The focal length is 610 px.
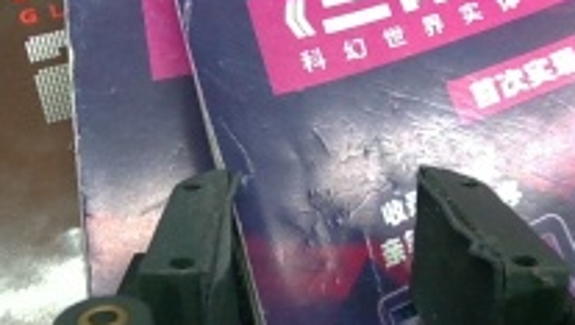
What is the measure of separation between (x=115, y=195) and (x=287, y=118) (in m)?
0.037

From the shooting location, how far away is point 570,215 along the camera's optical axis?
105mm

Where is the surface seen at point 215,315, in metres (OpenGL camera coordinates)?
(-0.009, -0.018, -0.071)

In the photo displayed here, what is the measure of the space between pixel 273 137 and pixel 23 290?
2.15 inches

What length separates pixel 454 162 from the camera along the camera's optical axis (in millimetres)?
107

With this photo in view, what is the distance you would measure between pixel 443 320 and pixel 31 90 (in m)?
0.094

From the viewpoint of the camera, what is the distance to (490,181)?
0.348 feet

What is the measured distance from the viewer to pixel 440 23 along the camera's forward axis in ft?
0.406

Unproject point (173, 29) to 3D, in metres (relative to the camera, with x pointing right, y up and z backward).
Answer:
(-0.024, 0.028, -0.127)

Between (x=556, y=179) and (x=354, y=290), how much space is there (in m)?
0.044

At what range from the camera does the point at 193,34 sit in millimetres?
126

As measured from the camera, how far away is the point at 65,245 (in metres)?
0.115

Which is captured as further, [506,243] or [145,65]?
[145,65]

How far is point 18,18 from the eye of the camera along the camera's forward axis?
0.132 metres

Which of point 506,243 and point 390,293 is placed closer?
point 506,243

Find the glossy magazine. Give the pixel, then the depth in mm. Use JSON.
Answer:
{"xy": [523, 51], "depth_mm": 123}

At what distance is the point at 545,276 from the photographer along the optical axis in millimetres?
68

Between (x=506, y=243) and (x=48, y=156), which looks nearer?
(x=506, y=243)
